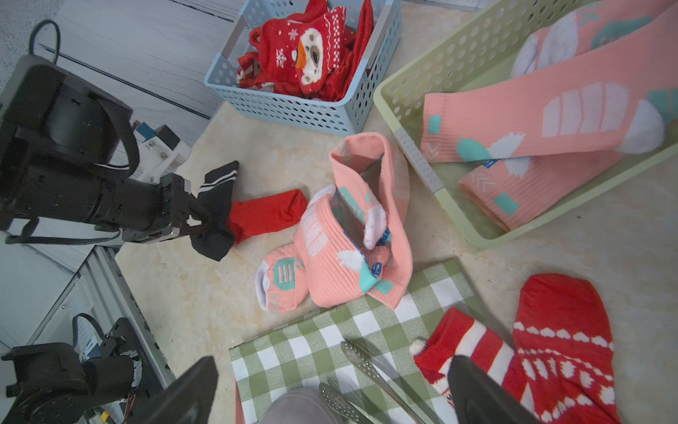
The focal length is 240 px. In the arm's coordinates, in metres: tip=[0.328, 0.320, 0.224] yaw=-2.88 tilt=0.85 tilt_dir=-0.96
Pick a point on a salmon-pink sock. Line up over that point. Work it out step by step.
Salmon-pink sock: pixel (592, 103)
Going straight down, the gripper lands at: (398, 329)
Offset right in the image: about 0.193 m
Offset up in the image: about 0.188 m
Image right, in the arm's axes = (cos(yaw), sin(yaw)) = (cos(-2.88), sin(-2.88)) = (-0.966, -0.259)
Image up, in the arm's axes = (-sin(yaw), cos(yaw)) = (0.259, -0.966)
Move = offset right * image right + offset up * image up = 0.193 * (-0.966, -0.259) + 0.188 * (0.259, -0.966) = (-0.138, -0.232) m
New position = tip + move = (0.328, 0.320) + (-0.138, -0.232) = (0.190, 0.088) m
Length of the move = sqrt((-0.138)^2 + (-0.232)^2) = 0.270 m
Lined up already (within 0.02 m)? 0.270 >= 0.02, so no
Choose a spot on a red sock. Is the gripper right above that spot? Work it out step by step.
Red sock: pixel (272, 214)
Going straight down, the gripper lands at: (398, 329)
Offset right in the image: about -0.184 m
Offset up in the image: about 0.153 m
Image right, in the arm's axes = (cos(yaw), sin(yaw)) = (cos(-2.88), sin(-2.88)) = (-0.966, -0.259)
Image up, in the arm's axes = (-sin(yaw), cos(yaw)) = (0.259, -0.966)
Move = offset right * image right + offset up * image up = -0.184 * (-0.966, -0.259) + 0.153 * (0.259, -0.966) = (0.217, -0.100) m
New position = tip + move = (0.328, 0.320) + (0.217, -0.100) = (0.545, 0.220) m
Length of the move = sqrt(0.217^2 + (-0.100)^2) = 0.239 m
Lined up (within 0.02 m)? 0.239 >= 0.02, so no
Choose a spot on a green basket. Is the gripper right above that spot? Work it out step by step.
Green basket: pixel (469, 62)
Going straight down, the gripper lands at: (398, 329)
Offset right in the image: about 0.112 m
Offset up in the image: about 0.289 m
Image right, in the arm's axes = (cos(yaw), sin(yaw)) = (cos(-2.88), sin(-2.88)) = (-0.966, -0.259)
Image up, in the arm's axes = (-sin(yaw), cos(yaw)) = (0.259, -0.966)
Move = offset right * image right + offset up * image up = 0.112 * (-0.966, -0.259) + 0.289 * (0.259, -0.966) = (-0.033, -0.308) m
New position = tip + move = (0.328, 0.320) + (-0.033, -0.308) = (0.295, 0.012) m
Length of the move = sqrt((-0.033)^2 + (-0.308)^2) = 0.310 m
Lined up (within 0.02 m)? 0.310 >= 0.02, so no
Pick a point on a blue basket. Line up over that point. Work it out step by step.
Blue basket: pixel (340, 117)
Going straight down, the gripper lands at: (398, 329)
Offset right in the image: about -0.053 m
Offset up in the image: about 0.251 m
Image right, in the arm's axes = (cos(yaw), sin(yaw)) = (cos(-2.88), sin(-2.88)) = (-0.966, -0.259)
Image up, in the arm's axes = (-sin(yaw), cos(yaw)) = (0.259, -0.966)
Move = offset right * image right + offset up * image up = -0.053 * (-0.966, -0.259) + 0.251 * (0.259, -0.966) = (0.116, -0.229) m
New position = tip + move = (0.328, 0.320) + (0.116, -0.229) = (0.444, 0.091) m
Length of the move = sqrt(0.116^2 + (-0.229)^2) = 0.257 m
Lined up already (within 0.02 m)? 0.257 >= 0.02, so no
